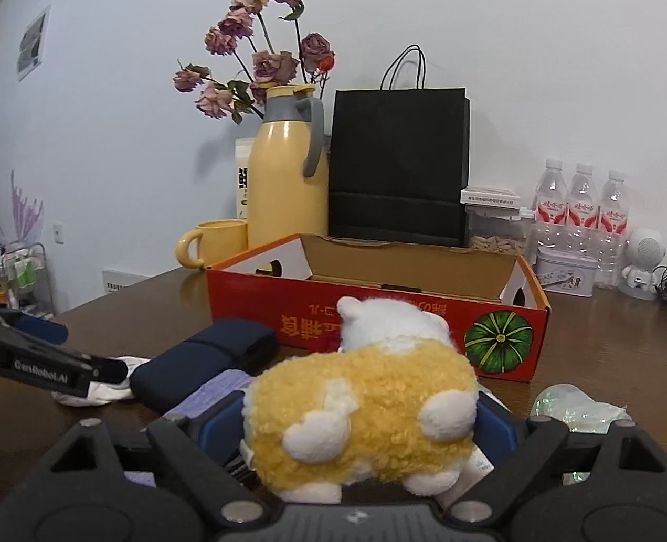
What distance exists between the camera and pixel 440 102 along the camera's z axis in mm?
604

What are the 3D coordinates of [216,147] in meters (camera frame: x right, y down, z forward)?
(-0.305, -0.326, 0.955)

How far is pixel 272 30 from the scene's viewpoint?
0.813m

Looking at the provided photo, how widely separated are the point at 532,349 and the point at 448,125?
444 mm

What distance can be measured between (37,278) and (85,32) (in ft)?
3.604

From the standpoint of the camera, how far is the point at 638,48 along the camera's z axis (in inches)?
19.49

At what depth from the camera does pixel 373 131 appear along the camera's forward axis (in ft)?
2.219

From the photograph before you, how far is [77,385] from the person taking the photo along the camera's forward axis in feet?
0.639

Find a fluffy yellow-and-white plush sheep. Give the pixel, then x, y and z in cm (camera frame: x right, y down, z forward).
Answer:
(362, 413), at (0.8, 4.2, 10.9)

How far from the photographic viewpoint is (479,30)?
2.078ft

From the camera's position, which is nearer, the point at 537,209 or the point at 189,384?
the point at 189,384

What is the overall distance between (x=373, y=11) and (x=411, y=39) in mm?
111

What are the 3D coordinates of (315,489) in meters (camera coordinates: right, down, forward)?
(-0.006, 0.064, 0.103)

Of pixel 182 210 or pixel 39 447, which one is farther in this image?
pixel 182 210

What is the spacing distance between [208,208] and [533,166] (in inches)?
31.20

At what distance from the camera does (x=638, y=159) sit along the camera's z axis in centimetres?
55.7

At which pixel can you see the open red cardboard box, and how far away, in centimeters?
[310, 300], 35.3 centimeters

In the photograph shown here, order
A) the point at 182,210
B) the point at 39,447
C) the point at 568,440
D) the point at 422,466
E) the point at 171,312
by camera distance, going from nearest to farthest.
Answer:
the point at 568,440
the point at 422,466
the point at 39,447
the point at 171,312
the point at 182,210

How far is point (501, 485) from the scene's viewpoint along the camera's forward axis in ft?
0.191
